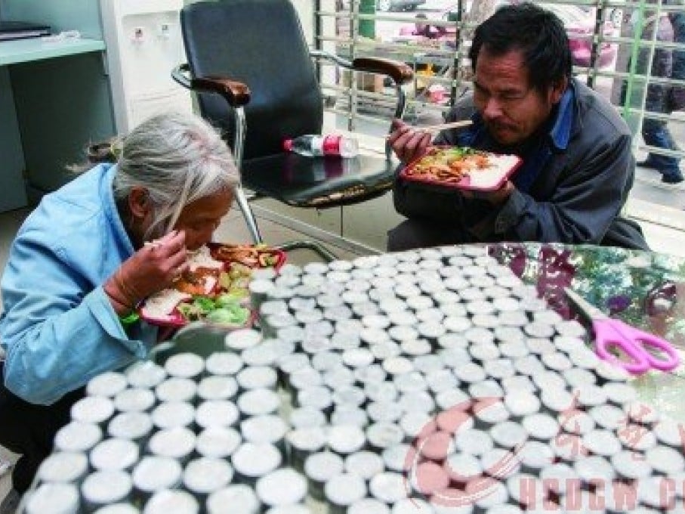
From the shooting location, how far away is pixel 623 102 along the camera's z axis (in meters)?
2.27

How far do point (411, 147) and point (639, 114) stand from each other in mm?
1058

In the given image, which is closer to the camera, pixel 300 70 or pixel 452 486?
pixel 452 486

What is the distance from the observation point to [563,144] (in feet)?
5.07

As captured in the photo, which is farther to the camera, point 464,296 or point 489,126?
point 489,126

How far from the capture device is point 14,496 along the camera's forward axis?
1.46m

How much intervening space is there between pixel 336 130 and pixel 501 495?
269 centimetres

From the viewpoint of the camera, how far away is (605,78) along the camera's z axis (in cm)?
235

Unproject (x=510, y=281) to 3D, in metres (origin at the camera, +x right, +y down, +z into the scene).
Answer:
(0.28, 0.04, 1.15)

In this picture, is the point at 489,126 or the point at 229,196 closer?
the point at 229,196

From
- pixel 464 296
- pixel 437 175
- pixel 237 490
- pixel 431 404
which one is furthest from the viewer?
pixel 437 175

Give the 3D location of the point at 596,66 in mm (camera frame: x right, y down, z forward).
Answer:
(831, -622, 2274)

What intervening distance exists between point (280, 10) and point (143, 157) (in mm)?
1364

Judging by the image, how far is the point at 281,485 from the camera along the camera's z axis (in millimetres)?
694

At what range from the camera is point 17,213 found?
10.3 ft

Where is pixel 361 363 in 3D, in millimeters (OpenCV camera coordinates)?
(25, 141, 915)

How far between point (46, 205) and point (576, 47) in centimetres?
253

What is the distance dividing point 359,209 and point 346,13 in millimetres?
858

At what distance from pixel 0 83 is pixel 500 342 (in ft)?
9.18

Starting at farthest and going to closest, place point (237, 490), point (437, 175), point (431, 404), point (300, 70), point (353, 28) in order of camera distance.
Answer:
point (353, 28), point (300, 70), point (437, 175), point (431, 404), point (237, 490)

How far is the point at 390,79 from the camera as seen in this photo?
226 centimetres

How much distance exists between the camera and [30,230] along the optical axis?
1084 millimetres

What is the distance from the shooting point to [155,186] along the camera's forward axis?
109 cm
